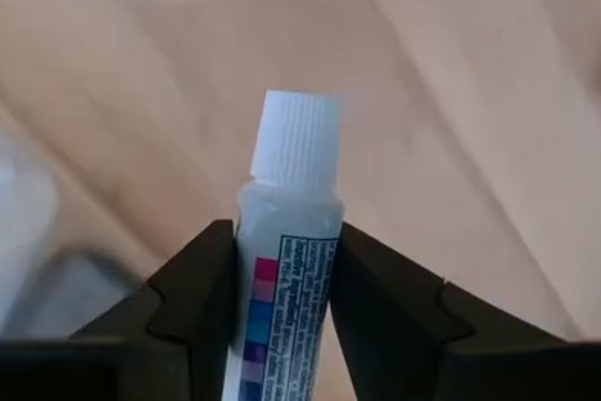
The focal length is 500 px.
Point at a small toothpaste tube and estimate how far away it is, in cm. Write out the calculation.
Location: (291, 208)
Opposite edges: (239, 260), (331, 268)
Apparent size = √((331 - 239)² + (268 - 260)²) = 92 px
Real size ≈ 1.7 cm
Distance from the camera = focal length · real size / apparent size = 500 · 1.7 / 92 = 9.2 cm
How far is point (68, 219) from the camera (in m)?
0.216
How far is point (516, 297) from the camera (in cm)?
22.3
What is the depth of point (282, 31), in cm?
17.8
